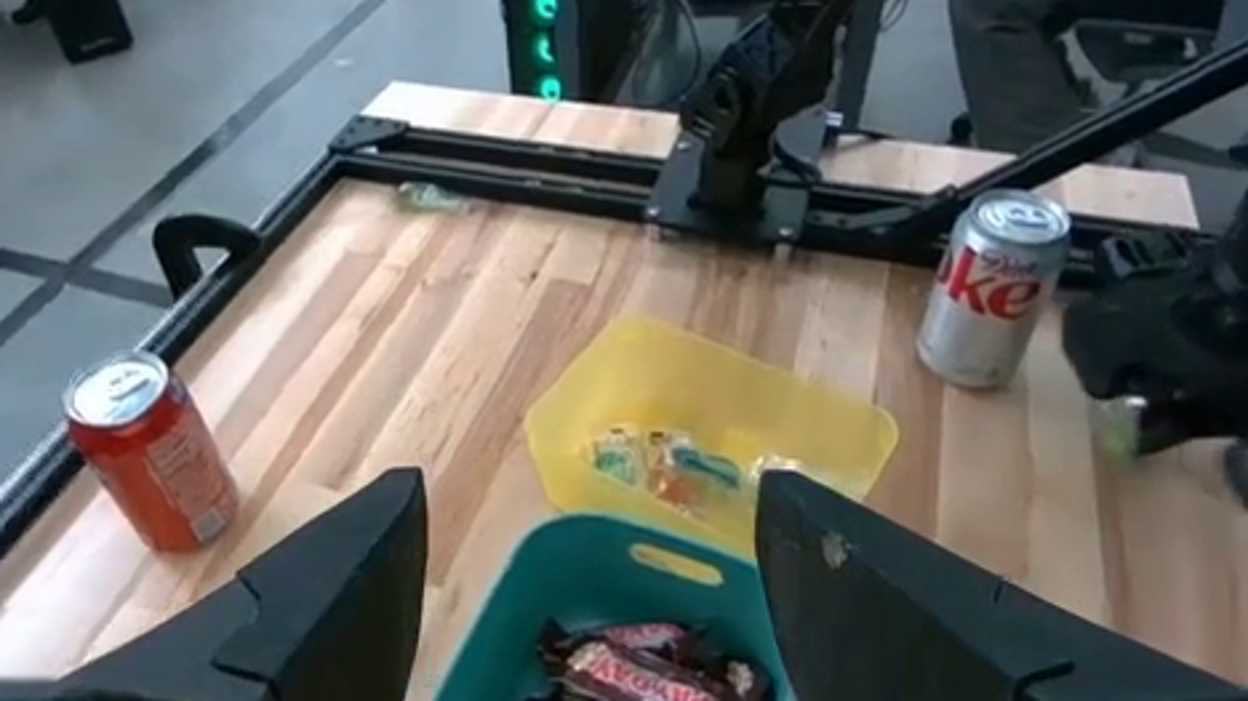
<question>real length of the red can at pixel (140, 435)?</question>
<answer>about 12.6 centimetres</answer>
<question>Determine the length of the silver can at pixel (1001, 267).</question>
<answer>about 12.9 centimetres</answer>
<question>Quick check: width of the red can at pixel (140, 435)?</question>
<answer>about 6.2 centimetres</answer>
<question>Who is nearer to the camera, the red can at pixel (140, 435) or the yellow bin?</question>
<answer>the red can</answer>
